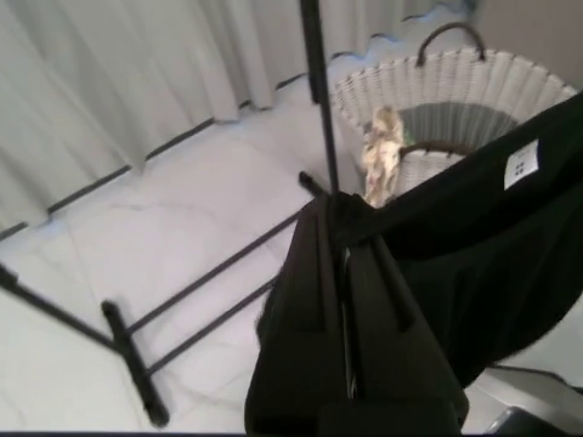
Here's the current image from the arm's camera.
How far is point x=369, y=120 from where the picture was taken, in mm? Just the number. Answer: 1012
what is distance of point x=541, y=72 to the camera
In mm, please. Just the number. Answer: 794
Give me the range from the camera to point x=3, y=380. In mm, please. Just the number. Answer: 1077
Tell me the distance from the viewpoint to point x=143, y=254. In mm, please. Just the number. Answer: 1267
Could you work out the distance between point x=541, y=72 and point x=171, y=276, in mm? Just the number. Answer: 1075
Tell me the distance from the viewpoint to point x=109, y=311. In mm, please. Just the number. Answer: 1122
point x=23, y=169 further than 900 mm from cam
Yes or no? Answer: Yes
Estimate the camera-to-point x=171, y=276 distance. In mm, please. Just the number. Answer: 1202
